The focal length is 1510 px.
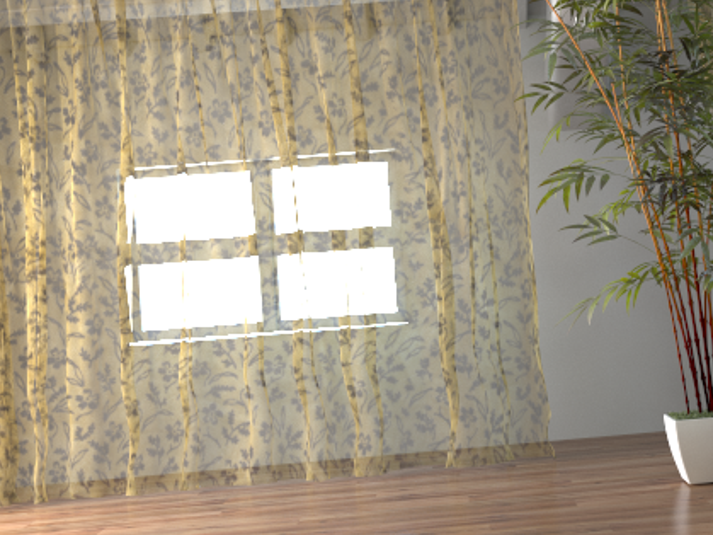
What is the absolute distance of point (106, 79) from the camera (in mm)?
15925

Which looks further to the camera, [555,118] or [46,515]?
[555,118]

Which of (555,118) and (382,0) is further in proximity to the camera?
(382,0)

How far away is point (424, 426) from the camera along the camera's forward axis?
14.2m

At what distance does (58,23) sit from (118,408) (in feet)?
13.0

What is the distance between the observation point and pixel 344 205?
14581 millimetres

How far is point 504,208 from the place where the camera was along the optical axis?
45.8 feet

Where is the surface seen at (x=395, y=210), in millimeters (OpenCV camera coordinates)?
(377, -546, 14485)

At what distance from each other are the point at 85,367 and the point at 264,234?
7.55 ft

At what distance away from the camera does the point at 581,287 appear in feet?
26.5

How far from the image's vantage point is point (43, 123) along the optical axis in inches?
629

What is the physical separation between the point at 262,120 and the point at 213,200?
3.27 ft

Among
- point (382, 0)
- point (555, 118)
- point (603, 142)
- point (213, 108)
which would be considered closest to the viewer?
point (603, 142)

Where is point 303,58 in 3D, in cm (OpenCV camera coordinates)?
(-52, -206, 1497)

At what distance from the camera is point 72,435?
1408 centimetres

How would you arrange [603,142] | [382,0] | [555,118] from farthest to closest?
[382,0] > [555,118] > [603,142]

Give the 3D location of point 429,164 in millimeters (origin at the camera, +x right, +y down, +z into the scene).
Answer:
(986, -1387, 20351)

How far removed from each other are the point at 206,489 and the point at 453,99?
7.19 m

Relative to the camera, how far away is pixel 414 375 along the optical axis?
14235 millimetres

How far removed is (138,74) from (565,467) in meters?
9.87

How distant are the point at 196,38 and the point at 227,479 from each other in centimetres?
437

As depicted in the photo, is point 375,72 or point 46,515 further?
point 375,72

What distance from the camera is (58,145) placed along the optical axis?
1617 cm
